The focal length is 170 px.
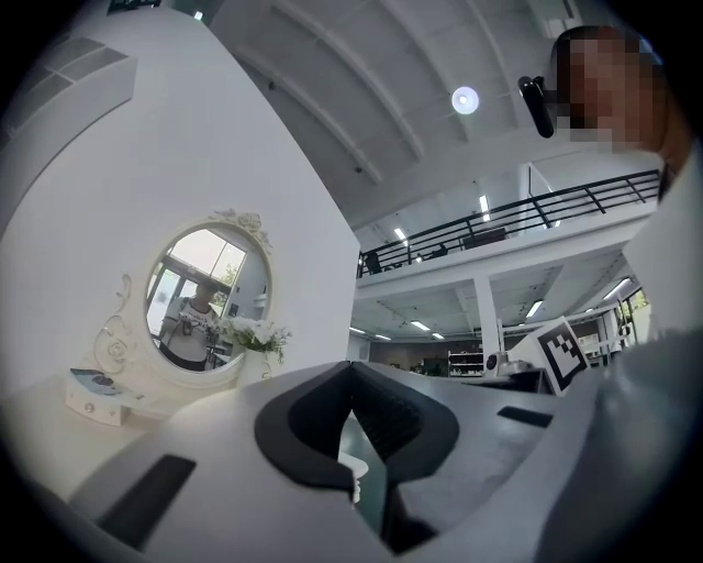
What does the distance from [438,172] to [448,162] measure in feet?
1.211

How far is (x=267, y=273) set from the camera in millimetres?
713

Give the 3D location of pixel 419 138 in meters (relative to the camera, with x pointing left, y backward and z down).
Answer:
(-1.770, -3.243, -3.627)

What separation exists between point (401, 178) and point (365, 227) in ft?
5.914

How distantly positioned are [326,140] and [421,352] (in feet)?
23.399

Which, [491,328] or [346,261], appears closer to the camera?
[346,261]

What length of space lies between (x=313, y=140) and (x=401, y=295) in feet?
14.553

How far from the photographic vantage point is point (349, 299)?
3.804 feet

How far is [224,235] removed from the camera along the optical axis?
58.7 centimetres

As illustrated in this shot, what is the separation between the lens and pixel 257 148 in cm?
74.9

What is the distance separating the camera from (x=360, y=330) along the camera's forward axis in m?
5.450

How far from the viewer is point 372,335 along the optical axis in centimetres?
570.3

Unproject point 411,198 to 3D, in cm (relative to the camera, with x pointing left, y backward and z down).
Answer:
(-160.8, -388.2, -214.2)

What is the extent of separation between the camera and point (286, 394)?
6.6 centimetres

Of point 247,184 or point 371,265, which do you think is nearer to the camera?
point 247,184

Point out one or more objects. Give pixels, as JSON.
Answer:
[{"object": "mirror", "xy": [200, 299]}]

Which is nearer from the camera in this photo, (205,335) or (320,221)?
(205,335)

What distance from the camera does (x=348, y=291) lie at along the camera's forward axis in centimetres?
116.4
